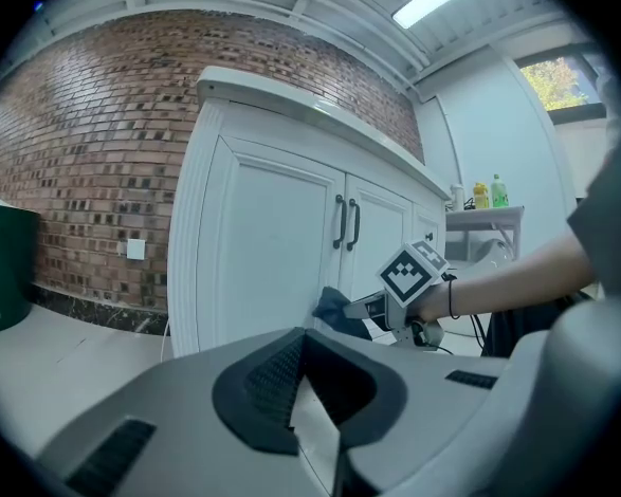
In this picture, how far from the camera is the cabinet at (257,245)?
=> Estimated at 28.9 cm.
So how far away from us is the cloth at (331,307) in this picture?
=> It's 30.6 cm away.
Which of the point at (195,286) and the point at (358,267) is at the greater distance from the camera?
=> The point at (358,267), by depth.
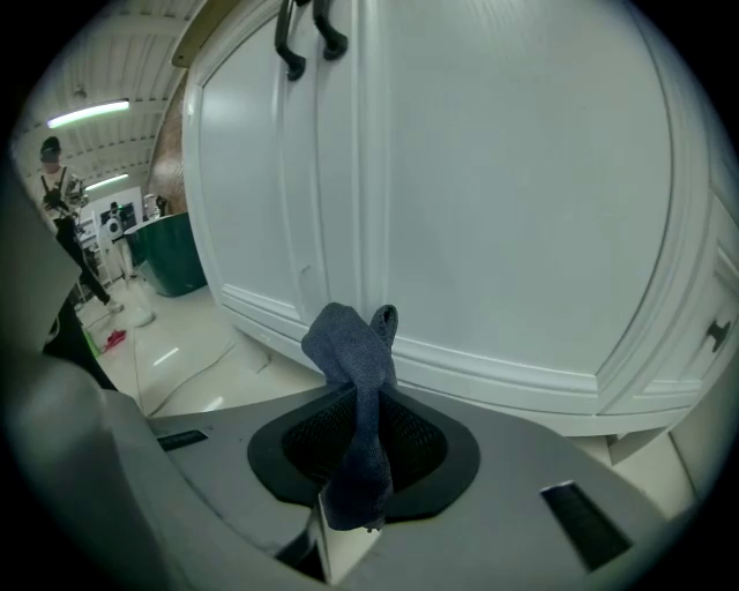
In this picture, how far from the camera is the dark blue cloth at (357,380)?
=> Estimated at 9.7 cm.
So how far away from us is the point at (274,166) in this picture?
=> It's 11.4 cm away.
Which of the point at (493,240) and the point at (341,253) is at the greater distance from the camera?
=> The point at (341,253), by depth.
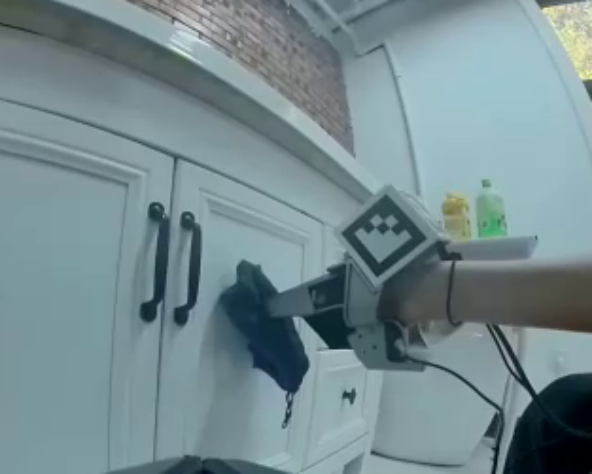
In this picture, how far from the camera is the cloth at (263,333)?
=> Estimated at 32.1 cm.
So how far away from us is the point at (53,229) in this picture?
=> It's 19.5 cm away.
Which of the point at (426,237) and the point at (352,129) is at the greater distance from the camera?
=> The point at (352,129), by depth.
